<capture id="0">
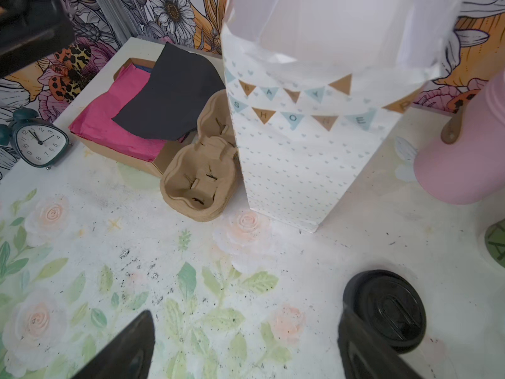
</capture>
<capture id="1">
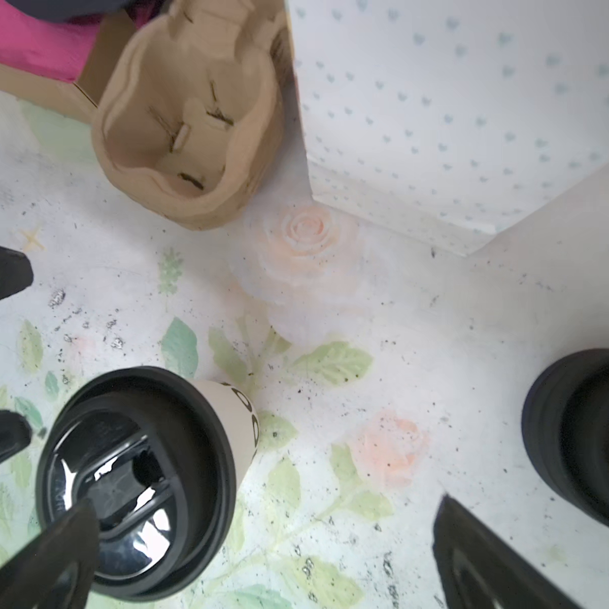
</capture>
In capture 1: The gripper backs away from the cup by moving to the right.
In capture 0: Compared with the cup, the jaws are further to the left in the image.
